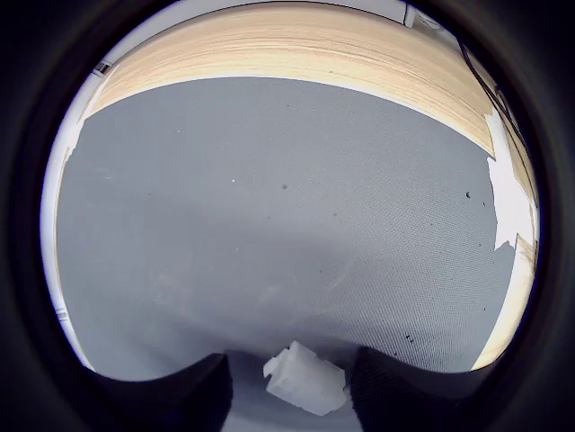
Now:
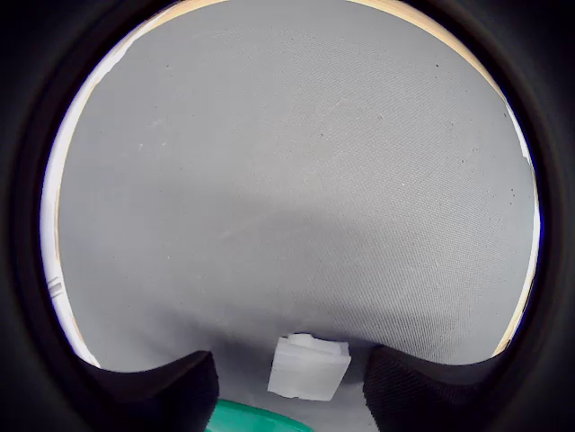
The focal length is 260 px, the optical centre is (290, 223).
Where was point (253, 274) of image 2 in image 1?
[146, 362]
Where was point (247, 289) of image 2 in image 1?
[146, 367]
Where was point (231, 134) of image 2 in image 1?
[118, 288]
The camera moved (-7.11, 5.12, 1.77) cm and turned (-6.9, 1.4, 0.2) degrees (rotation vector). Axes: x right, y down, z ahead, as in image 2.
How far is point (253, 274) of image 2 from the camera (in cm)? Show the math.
In image 1: (146, 362)
Lens distortion: too large to triangulate
Depth ≈ 7.8 cm
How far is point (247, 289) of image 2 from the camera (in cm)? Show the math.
In image 1: (146, 367)
Lens distortion: too large to triangulate
Depth ≈ 7.9 cm
